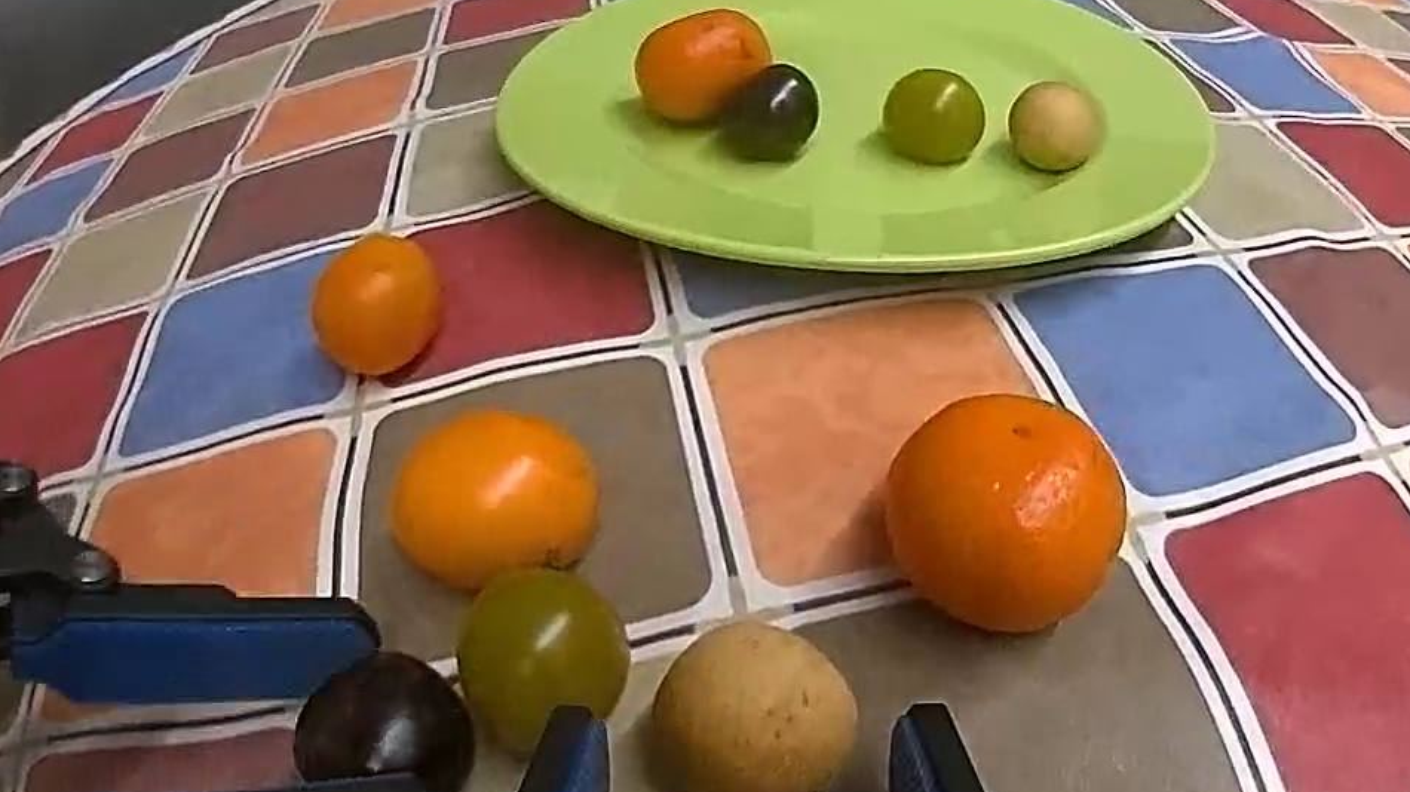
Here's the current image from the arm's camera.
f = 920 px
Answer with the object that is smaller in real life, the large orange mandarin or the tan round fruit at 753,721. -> The tan round fruit.
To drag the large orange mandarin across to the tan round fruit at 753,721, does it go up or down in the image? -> Down.
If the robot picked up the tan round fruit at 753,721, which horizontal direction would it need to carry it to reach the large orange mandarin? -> Right.
